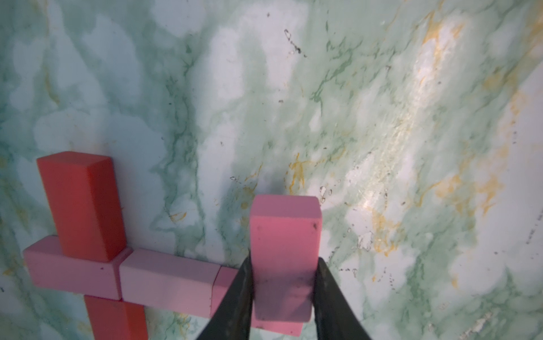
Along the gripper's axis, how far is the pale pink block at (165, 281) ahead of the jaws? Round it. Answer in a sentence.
Looking down the gripper's axis, the fingertips are behind the pale pink block at (165, 281) by 1 cm.
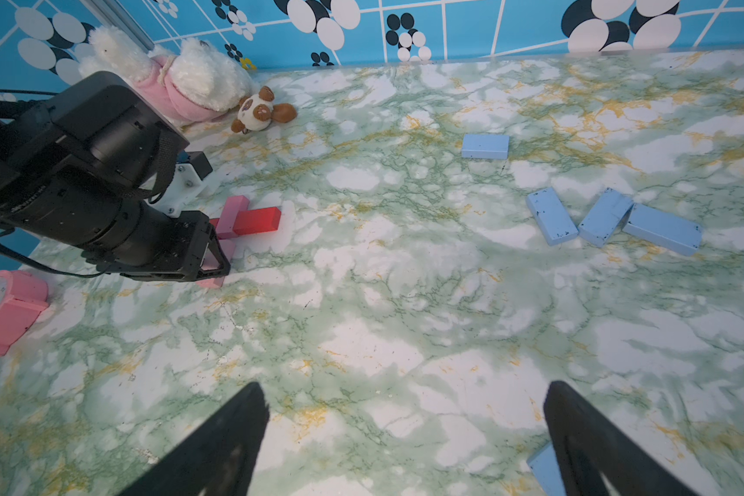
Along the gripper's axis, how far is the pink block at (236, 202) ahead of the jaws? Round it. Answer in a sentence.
Looking down the gripper's axis, the fingertips are behind the pink block at (236, 202) by 34 cm.
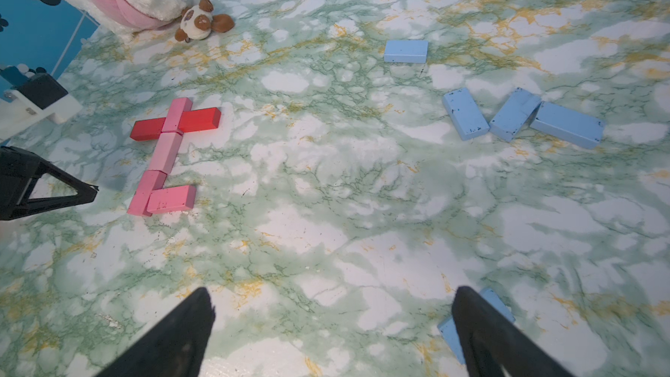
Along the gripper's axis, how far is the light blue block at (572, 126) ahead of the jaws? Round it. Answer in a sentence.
Looking down the gripper's axis, the fingertips are behind the light blue block at (572, 126) by 20 cm.
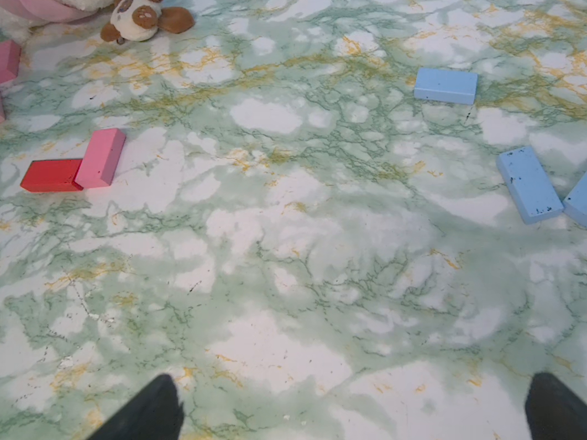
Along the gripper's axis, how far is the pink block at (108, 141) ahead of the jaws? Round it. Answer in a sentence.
Looking down the gripper's axis, the fingertips are behind the pink block at (108, 141) by 31 cm.
